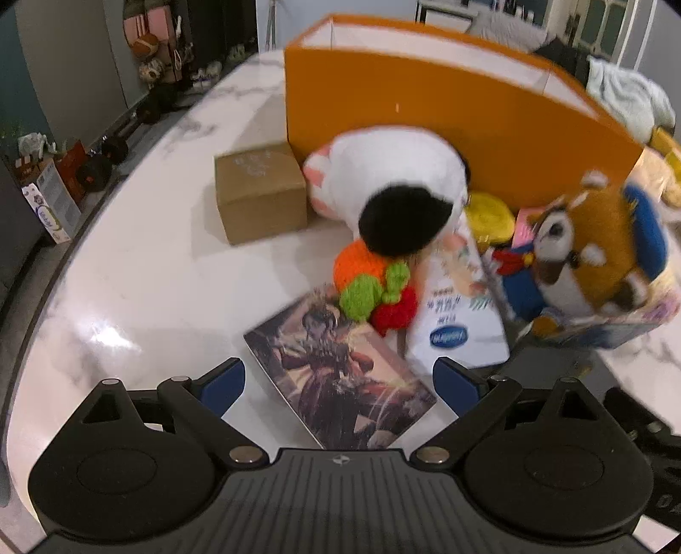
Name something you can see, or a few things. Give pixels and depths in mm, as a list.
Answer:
- picture box (340, 376): 137 mm
- orange box (447, 127): 193 mm
- marble table (140, 273): 203 mm

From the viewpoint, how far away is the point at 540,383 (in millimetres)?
129

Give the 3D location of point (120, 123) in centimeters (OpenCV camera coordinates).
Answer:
(-161.9, -114.7, 174.0)

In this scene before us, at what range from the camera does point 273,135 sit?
1.013 ft

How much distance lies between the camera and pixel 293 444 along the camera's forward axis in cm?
14.2

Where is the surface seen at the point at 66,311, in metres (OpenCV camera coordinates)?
(-0.210, 0.024, 0.176)

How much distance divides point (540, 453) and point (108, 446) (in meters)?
0.097

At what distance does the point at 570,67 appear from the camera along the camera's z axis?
0.554 m

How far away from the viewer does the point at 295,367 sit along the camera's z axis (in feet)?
0.454

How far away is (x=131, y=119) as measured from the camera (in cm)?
177.4

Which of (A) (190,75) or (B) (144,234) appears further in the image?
(A) (190,75)

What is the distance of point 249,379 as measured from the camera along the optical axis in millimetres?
161

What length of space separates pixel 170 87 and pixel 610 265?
2.764m

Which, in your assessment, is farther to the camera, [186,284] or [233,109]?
[233,109]

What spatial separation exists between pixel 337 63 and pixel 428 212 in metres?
0.116

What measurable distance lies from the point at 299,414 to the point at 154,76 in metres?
2.782

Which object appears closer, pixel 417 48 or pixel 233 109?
pixel 417 48

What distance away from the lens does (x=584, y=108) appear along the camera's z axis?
0.742 feet
